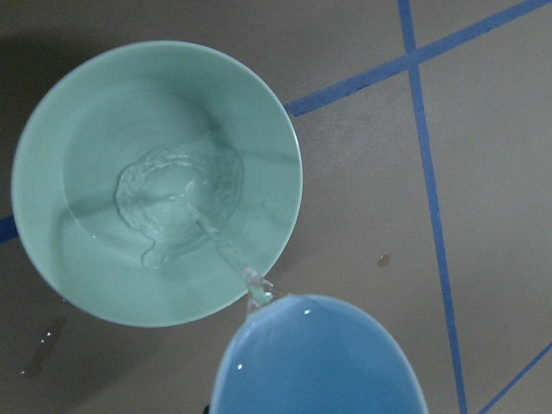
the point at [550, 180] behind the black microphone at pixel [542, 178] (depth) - Not in this picture.
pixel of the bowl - [87, 112]
